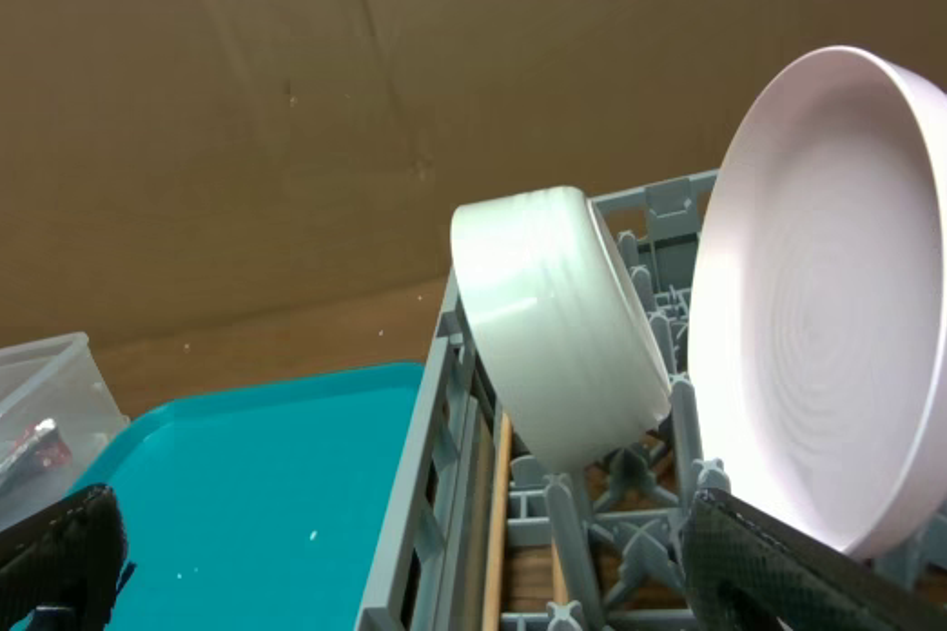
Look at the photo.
<question>Which side would I find the smooth grey bowl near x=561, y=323 on relative to my fingers, left or right?</question>
<answer>right</answer>
<question>What's the distance between the gripper's fingertips and the round pale pink plate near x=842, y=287 in mm?</question>
<answer>roughly 208mm</answer>
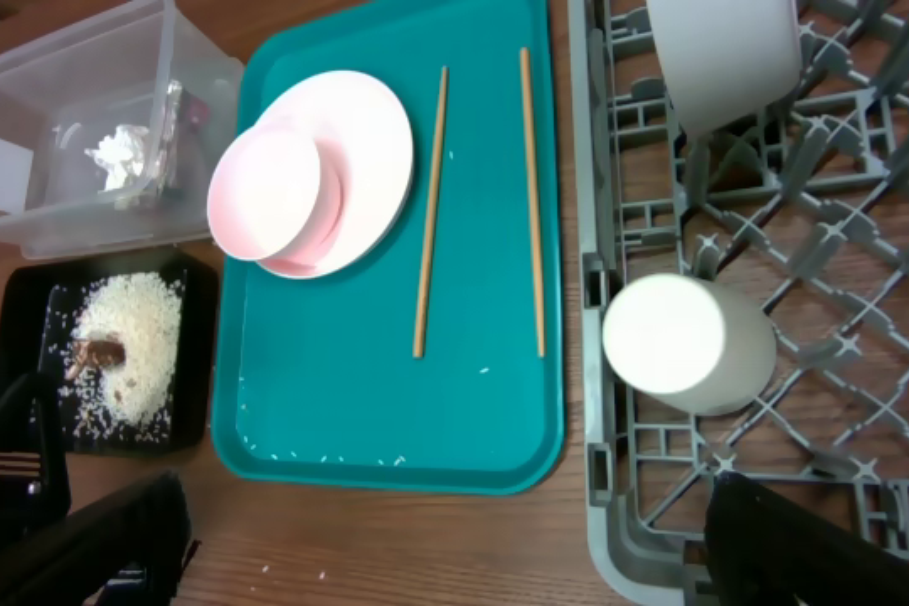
<question>Which side would I find the white cup on relative to my fingers, left or right?</question>
<answer>right</answer>
<question>What's the distance between the gripper's fingertips and the dish rack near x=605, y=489 in mm?</question>
<answer>roughly 197mm</answer>
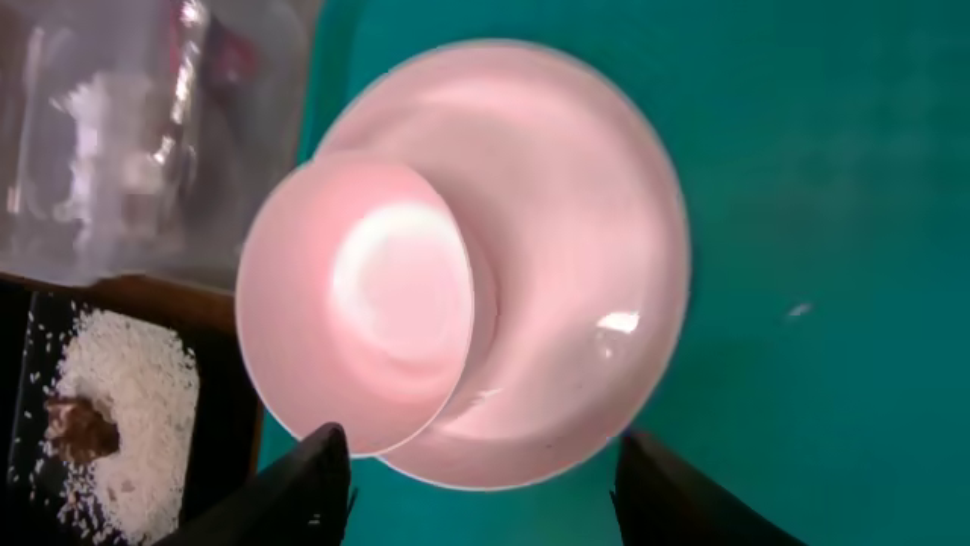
<question>Which side would I find the large plate near x=569, y=228 on relative to my fingers, left or right?</question>
<answer>right</answer>
